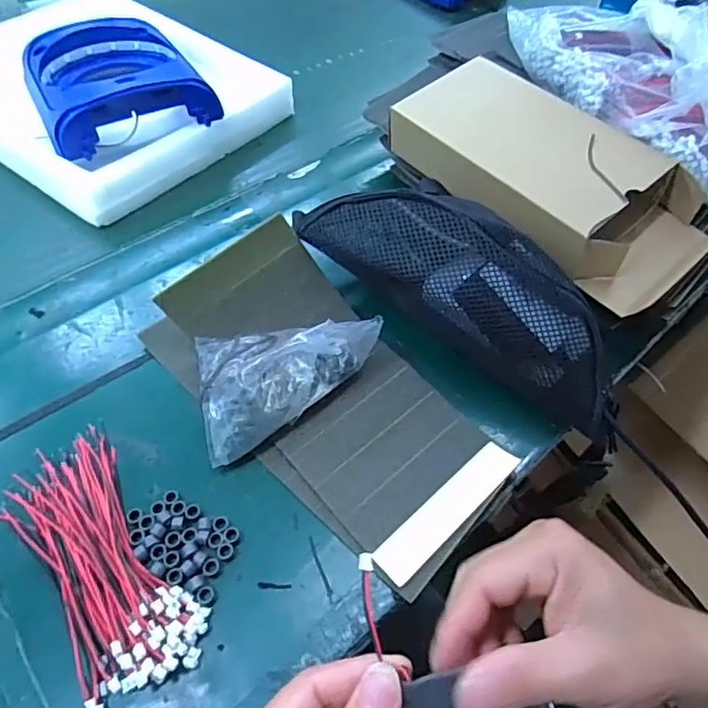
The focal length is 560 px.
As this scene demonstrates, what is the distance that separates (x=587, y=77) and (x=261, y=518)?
460 mm

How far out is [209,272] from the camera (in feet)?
1.48

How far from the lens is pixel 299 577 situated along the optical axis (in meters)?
0.37

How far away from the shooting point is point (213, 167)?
24.93 inches

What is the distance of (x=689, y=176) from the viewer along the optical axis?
44.6 centimetres

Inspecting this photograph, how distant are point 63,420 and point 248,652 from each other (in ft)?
0.71

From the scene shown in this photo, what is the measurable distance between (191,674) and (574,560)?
0.753 ft

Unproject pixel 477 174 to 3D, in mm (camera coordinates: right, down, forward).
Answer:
(109, -158, 475)

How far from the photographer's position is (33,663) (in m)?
0.35

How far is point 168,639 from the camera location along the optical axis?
341 millimetres

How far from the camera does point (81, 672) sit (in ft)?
1.11

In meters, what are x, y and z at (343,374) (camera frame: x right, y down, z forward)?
(-0.007, 0.015, 0.435)

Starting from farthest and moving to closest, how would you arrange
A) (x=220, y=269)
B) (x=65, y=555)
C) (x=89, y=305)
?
(x=89, y=305)
(x=220, y=269)
(x=65, y=555)

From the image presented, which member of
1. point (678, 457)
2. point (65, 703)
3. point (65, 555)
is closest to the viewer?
point (65, 703)

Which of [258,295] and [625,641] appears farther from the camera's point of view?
[258,295]

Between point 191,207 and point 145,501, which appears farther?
point 191,207

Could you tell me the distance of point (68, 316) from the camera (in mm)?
491

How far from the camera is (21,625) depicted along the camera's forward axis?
0.36 meters

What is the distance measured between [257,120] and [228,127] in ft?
0.12

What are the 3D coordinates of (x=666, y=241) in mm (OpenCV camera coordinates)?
(274, -99, 469)

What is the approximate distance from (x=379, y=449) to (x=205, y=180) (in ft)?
1.23

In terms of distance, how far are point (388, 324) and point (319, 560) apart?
19.4 centimetres

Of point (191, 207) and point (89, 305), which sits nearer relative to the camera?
point (89, 305)
